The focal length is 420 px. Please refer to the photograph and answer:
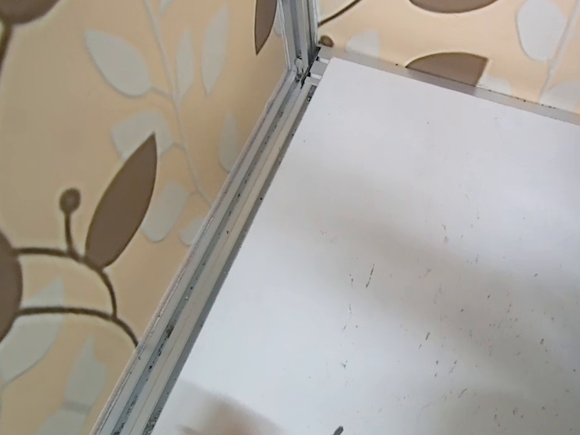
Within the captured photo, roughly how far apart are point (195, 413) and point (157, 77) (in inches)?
10.24

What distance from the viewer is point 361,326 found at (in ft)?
1.234

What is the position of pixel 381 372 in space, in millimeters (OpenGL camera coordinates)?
(82, -130, -354)

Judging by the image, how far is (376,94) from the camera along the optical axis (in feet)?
1.676

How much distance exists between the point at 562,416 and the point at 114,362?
15.96 inches

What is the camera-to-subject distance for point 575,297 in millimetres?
360

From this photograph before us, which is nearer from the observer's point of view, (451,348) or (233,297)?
(451,348)

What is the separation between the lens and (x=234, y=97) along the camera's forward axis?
48.8 cm

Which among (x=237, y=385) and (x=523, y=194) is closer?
(x=237, y=385)

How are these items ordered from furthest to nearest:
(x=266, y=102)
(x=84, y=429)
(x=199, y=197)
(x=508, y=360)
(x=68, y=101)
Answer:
(x=266, y=102) > (x=199, y=197) > (x=84, y=429) > (x=508, y=360) > (x=68, y=101)

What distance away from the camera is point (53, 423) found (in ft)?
1.175

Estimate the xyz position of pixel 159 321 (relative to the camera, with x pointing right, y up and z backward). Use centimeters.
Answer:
(-12.9, -10.1, -45.3)

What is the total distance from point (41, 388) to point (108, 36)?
0.242 meters

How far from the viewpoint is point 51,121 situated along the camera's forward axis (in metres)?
0.290

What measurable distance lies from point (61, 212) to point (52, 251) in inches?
1.01

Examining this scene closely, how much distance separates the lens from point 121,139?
0.348 meters

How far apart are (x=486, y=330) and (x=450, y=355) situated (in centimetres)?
4.2

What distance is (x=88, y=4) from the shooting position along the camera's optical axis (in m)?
0.289

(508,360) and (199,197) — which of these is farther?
(199,197)

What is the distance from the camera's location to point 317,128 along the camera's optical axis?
1.620 ft

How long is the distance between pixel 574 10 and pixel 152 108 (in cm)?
42.7

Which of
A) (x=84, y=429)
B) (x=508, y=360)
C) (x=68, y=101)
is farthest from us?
(x=84, y=429)

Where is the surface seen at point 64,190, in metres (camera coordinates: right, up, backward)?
(-0.147, 0.015, -0.314)
